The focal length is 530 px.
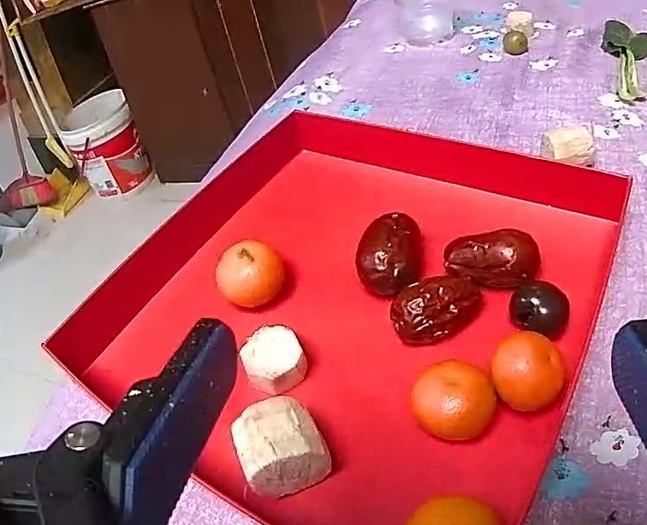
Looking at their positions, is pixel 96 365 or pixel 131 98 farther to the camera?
pixel 131 98

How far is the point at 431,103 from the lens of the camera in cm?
41.3

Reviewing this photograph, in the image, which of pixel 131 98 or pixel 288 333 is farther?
pixel 131 98

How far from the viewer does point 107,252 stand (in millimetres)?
1714

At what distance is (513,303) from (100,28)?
169.3cm

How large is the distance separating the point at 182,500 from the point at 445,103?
13.63 inches

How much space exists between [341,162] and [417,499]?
235 mm

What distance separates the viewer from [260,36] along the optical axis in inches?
58.69

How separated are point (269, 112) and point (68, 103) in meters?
1.83

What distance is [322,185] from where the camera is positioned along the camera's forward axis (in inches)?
13.67

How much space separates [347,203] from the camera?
330 millimetres

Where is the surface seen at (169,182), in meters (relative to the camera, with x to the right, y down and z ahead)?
(-0.584, -0.281, 1.909)

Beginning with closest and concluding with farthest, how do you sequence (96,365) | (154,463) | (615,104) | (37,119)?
(154,463) < (96,365) < (615,104) < (37,119)

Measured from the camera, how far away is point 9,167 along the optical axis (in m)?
2.40

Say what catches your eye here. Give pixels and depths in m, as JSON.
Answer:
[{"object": "white bucket", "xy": [107, 143], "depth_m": 1.772}, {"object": "broom", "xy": [32, 191], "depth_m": 2.000}]

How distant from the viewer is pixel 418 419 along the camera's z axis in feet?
0.67

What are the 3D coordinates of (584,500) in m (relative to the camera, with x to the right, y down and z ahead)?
(0.096, 0.099, 0.175)

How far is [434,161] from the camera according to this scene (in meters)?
0.32
